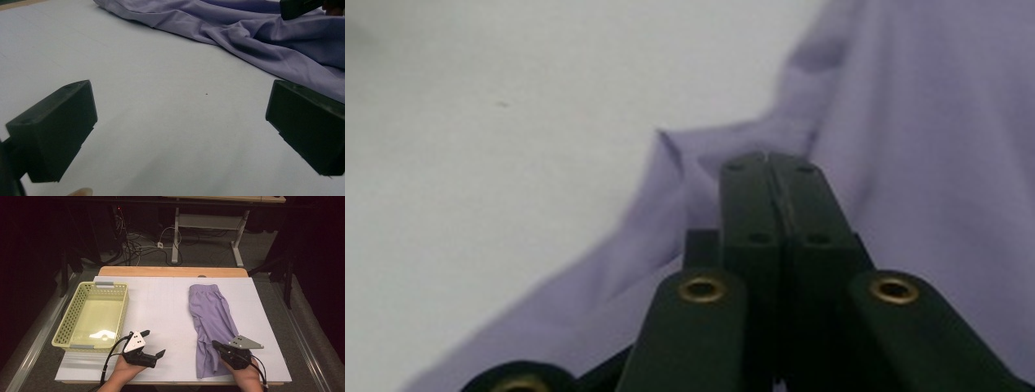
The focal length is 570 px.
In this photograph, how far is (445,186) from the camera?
0.188 m

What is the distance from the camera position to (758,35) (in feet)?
0.737

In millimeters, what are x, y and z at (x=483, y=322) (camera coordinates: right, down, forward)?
(-55, 34, 154)

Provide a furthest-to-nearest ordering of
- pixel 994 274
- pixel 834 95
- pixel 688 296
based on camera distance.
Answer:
pixel 834 95 > pixel 994 274 > pixel 688 296

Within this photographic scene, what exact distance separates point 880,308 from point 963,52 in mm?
157

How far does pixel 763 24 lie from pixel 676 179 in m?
0.089

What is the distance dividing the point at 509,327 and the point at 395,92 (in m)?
0.125

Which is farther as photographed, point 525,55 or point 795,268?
point 525,55

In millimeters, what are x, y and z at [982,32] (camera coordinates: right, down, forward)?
(107, -60, 200)

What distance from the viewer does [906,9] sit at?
20.4cm

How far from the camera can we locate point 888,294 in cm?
7.3

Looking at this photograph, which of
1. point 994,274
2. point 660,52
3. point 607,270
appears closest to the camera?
point 994,274

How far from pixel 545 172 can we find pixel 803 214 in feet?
0.391

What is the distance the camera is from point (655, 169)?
0.182 metres

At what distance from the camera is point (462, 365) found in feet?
0.464

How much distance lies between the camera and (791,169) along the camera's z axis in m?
0.106

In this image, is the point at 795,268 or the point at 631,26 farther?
the point at 631,26

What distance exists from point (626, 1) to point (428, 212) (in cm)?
12.5

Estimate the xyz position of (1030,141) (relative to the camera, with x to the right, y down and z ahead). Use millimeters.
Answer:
(107, -17, 171)

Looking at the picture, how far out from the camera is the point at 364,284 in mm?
166

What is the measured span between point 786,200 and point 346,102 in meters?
0.198

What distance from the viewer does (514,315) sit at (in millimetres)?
152

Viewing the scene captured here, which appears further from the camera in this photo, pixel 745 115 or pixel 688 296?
pixel 745 115
